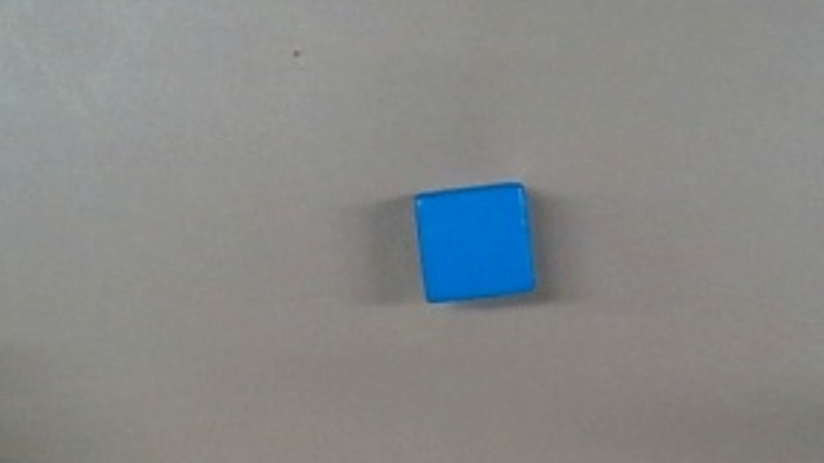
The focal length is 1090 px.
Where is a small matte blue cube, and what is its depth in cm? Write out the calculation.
Position in the image: (477, 253)
Opposite edges: (419, 248), (530, 236)
Apparent size = sqrt((530 - 419)^2 + (248 - 236)^2) = 112 px
Actual size ≈ 5.0 cm
Depth = focal length * actual size / apparent size = 1090 * 5.0 / 112 = 48.7 cm
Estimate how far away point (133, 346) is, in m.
0.554
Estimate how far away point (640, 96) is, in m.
0.525
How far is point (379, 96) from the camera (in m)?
0.526
